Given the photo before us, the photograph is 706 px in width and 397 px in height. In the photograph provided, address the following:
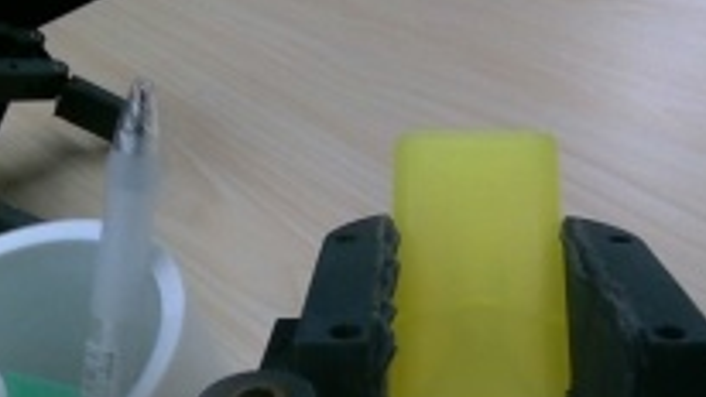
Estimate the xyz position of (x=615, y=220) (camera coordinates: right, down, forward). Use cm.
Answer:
(10.3, 0.9, 28.5)

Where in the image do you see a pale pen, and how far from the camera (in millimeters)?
(121, 227), 167 millimeters

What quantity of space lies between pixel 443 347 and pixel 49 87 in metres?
0.344

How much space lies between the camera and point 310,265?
0.305 meters

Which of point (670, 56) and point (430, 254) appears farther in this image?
point (670, 56)

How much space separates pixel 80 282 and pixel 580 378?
150 mm

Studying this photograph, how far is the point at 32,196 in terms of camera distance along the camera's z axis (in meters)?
0.389

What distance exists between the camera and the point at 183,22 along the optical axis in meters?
0.515

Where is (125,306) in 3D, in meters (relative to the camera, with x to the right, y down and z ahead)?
(-0.051, 0.025, 0.172)

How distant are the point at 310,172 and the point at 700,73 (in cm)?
19.3

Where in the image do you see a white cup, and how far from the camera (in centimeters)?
(186,340), 16.0 centimeters

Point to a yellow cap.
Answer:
[478,210]

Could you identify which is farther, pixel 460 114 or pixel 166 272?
pixel 460 114

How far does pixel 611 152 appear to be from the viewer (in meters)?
0.316

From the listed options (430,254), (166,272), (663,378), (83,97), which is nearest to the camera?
(663,378)

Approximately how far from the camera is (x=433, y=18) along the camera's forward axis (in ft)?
1.465

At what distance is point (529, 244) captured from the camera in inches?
3.76

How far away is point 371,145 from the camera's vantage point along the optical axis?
0.360 meters

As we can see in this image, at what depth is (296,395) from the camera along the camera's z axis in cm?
6.9

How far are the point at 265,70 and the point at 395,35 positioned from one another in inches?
3.07
